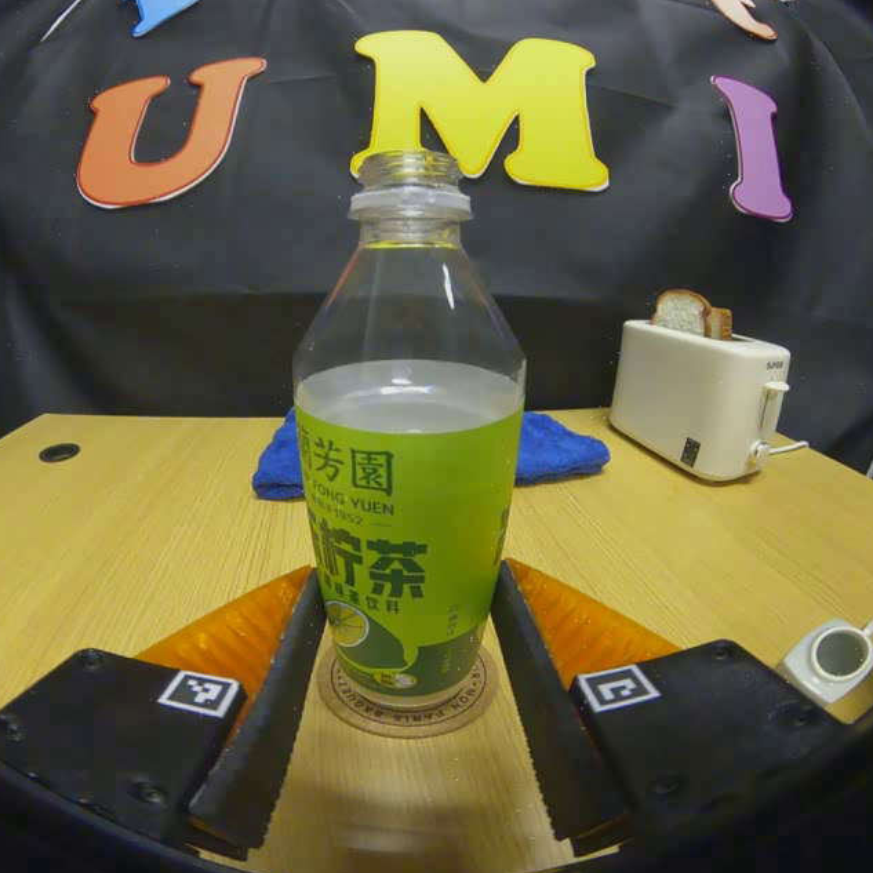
Side to side, the width of the bottle is about 2.0 inches.
The z-distance from the camera to the blue cloth is 15.6 inches.
Between the green label and the round coaster, the lens is nearest to the green label.
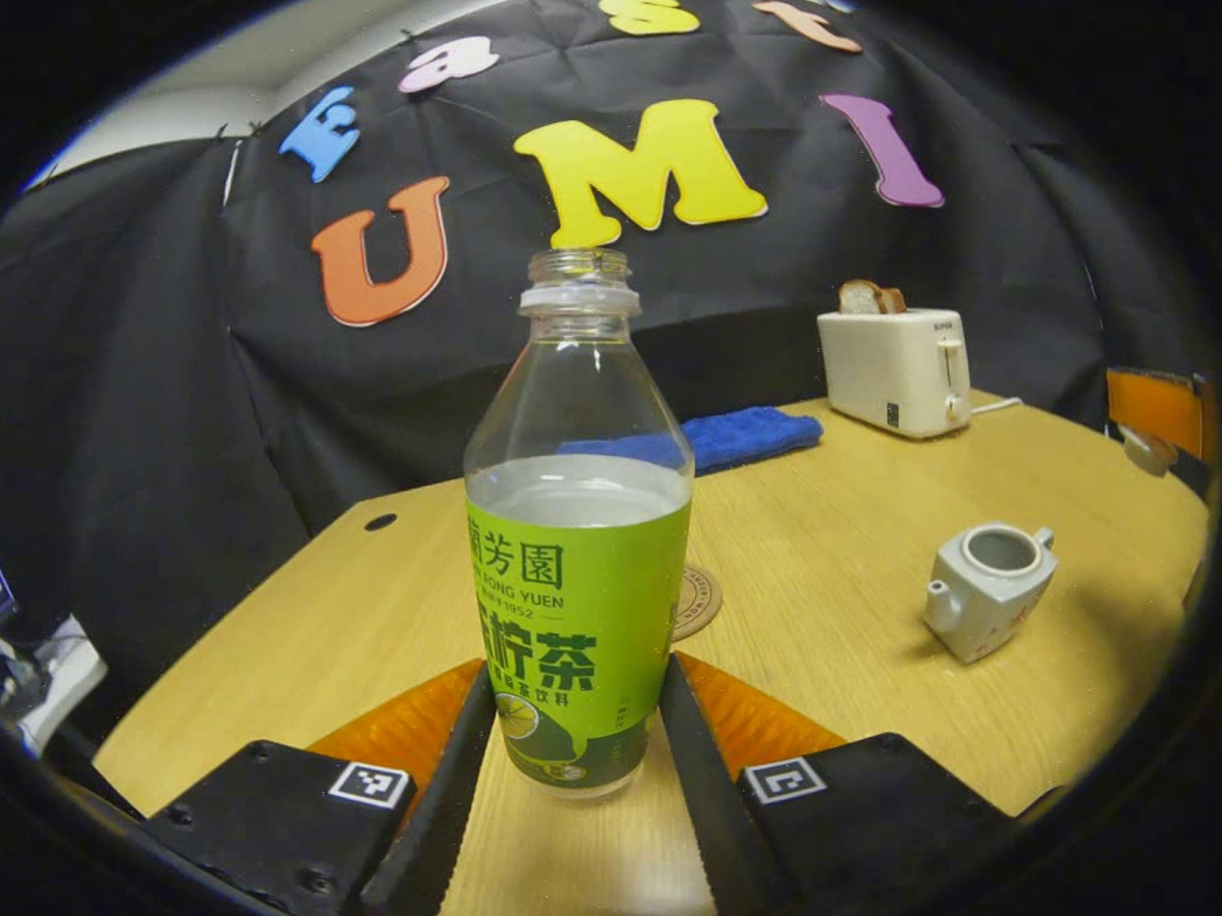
The z-distance from the camera to the round cork coaster is 10.3 inches.
Between the bottle and the blue cloth, the lens is nearest to the bottle.
